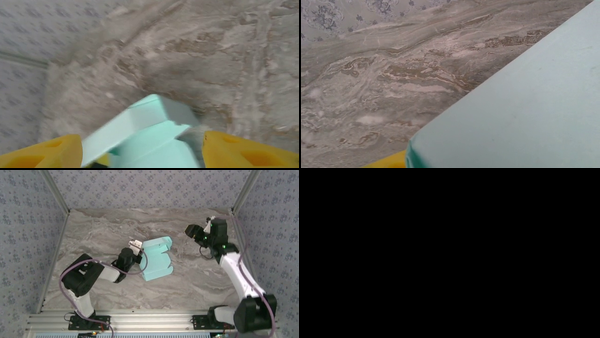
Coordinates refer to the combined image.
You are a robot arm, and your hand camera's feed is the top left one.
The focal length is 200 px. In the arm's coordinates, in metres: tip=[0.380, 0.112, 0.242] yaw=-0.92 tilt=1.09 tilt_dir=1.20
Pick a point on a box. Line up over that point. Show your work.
Box: pixel (154, 140)
Spot straight below the gripper: (272, 146)
Gap right in the picture ≈ -0.176 m
Gap up in the picture ≈ 0.017 m
Picture right, in the arm's axes = (cos(yaw), sin(yaw)) = (cos(-0.92), sin(-0.92)) = (0.606, -0.796)
Picture up, in the arm's axes = (-sin(yaw), cos(yaw)) = (0.796, 0.606)
Move = gap right · picture right + gap up · picture up = -0.176 · (0.606, -0.796) + 0.017 · (0.796, 0.606) = (-0.093, 0.150) m
New position = tip + move = (0.380, 0.112) + (-0.093, 0.150) = (0.287, 0.262) m
Length of the move = √((-0.093)² + 0.150²) = 0.176 m
Lined up already (within 0.02 m)? 0.176 ≥ 0.02, so no
